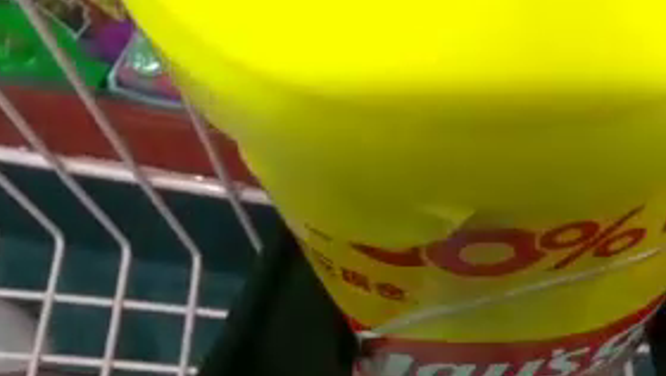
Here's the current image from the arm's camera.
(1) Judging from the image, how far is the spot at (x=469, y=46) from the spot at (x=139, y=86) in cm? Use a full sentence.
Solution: A string stretched from the spot at (x=469, y=46) to the spot at (x=139, y=86) would measure 37.7 centimetres.
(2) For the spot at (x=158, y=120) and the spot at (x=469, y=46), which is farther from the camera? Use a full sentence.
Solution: Checking the spot at (x=158, y=120) against the spot at (x=469, y=46), the farther from the camera turns out to be the spot at (x=158, y=120).
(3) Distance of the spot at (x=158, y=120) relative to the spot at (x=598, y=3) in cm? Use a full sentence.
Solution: Measured point to point, the spot at (x=598, y=3) and the spot at (x=158, y=120) are 37.0 centimetres apart.
